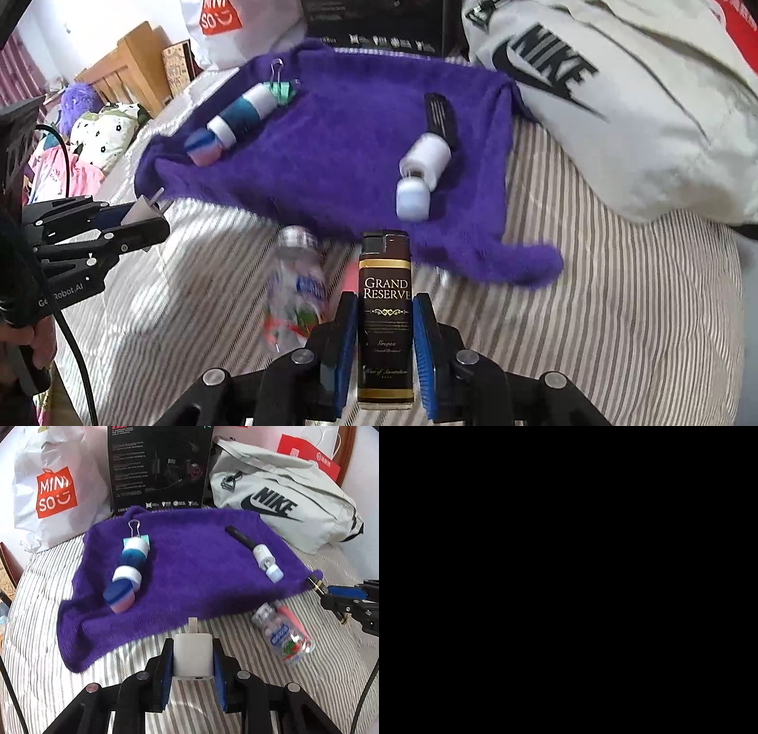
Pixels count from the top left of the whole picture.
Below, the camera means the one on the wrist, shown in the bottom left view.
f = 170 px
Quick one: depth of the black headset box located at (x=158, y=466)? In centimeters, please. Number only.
29.0
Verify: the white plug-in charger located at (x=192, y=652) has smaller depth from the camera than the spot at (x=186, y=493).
Yep
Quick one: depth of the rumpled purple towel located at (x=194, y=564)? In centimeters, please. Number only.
25.2
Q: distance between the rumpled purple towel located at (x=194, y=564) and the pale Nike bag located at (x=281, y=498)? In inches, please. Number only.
9.6
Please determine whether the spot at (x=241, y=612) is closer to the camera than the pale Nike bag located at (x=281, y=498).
Yep
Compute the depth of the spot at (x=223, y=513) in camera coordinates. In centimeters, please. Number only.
32.3
